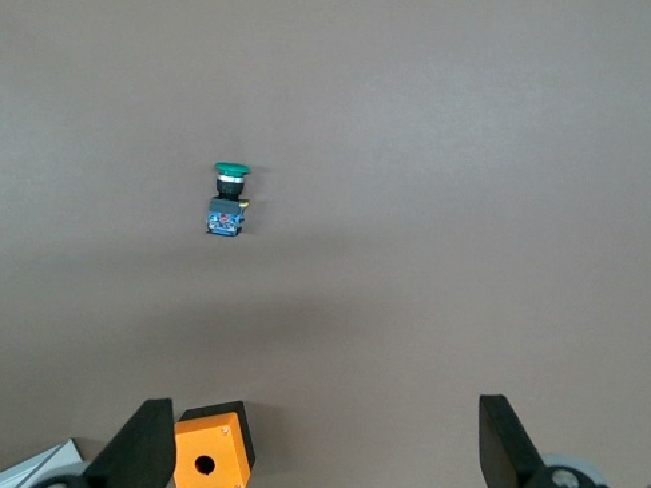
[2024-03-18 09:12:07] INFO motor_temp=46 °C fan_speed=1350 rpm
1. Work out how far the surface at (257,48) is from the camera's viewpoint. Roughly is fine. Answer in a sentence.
The camera is separated from the surface at (257,48) by 57 centimetres.
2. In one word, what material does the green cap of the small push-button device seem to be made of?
Plastic
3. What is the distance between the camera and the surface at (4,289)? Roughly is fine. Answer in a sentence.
The range from the camera to the surface at (4,289) is 63 centimetres.
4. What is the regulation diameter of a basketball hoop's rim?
18 inches (about 46 cm)
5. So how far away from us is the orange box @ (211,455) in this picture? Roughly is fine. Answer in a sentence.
The distance between the lens and the orange box @ (211,455) is 57 centimetres.
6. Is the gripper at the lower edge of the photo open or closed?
The gripper appears to be open, with its two fingers well apart.
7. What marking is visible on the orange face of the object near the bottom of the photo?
It bears a round black spot that resembles a hole.
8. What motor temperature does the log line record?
The log line records a motor temperature of 46 °C.
